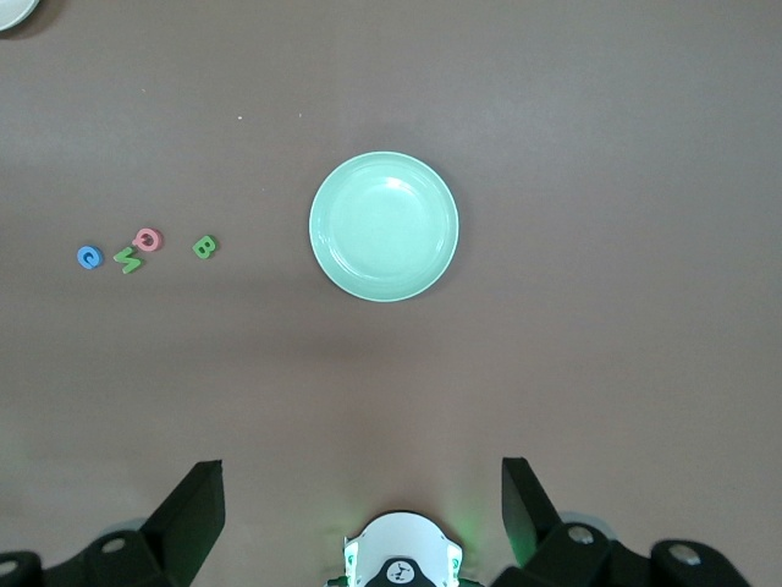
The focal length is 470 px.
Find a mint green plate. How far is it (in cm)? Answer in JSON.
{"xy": [384, 217], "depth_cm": 64.5}
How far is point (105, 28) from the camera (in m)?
0.615
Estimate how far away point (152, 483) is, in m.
0.759
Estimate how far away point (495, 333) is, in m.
0.677
